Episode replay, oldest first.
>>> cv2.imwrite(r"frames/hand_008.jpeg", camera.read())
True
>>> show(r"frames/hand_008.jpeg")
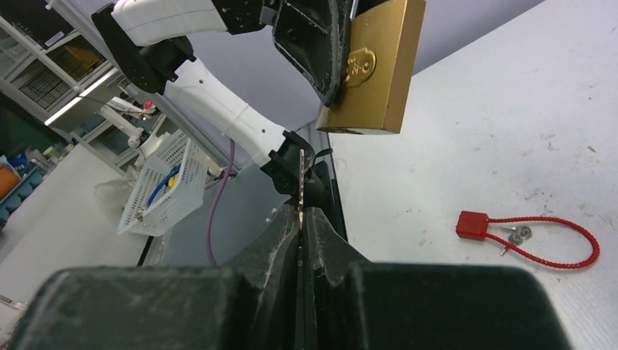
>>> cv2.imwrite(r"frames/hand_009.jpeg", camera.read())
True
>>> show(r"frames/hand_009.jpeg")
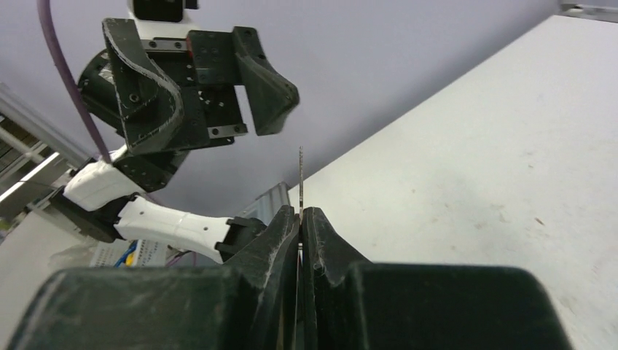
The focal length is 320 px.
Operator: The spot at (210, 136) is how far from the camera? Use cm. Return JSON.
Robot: {"answer_cm": 26.4}
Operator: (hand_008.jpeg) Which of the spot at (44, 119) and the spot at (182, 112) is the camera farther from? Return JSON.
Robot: {"answer": "spot at (44, 119)"}
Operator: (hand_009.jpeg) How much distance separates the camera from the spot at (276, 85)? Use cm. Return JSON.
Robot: {"answer_cm": 22.8}
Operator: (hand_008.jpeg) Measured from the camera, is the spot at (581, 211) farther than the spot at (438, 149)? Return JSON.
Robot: {"answer": false}
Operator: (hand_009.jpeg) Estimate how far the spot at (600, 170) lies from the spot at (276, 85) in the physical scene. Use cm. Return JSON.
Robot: {"answer_cm": 44.1}
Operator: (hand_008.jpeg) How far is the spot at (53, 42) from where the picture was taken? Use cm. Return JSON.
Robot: {"answer_cm": 78.4}
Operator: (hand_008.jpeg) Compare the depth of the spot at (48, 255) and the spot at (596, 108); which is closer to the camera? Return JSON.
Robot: {"answer": "spot at (596, 108)"}
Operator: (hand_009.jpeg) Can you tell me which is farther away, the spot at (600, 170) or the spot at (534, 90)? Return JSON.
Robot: {"answer": "spot at (534, 90)"}
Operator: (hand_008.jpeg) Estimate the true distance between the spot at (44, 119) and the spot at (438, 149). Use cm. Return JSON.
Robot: {"answer_cm": 309.2}
